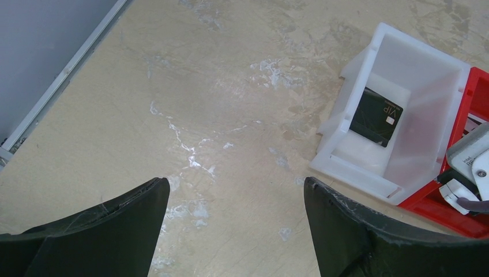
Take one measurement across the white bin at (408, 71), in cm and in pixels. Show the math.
True size ≈ 18.7 cm
Opposite edges: (359, 189), (426, 44)
Size in pixels = √((426 − 359)² + (189 − 44)²) = 160 px
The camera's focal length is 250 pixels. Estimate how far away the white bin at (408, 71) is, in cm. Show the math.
Depth = focal length × true size ÷ size in pixels = 250 × 18.7 ÷ 160 = 29.2 cm
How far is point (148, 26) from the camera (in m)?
0.337
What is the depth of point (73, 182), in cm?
30.0
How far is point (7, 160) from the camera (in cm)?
30.7
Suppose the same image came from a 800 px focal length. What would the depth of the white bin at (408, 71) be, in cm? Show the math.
Depth = focal length × true size ÷ size in pixels = 800 × 18.7 ÷ 160 = 93.5 cm
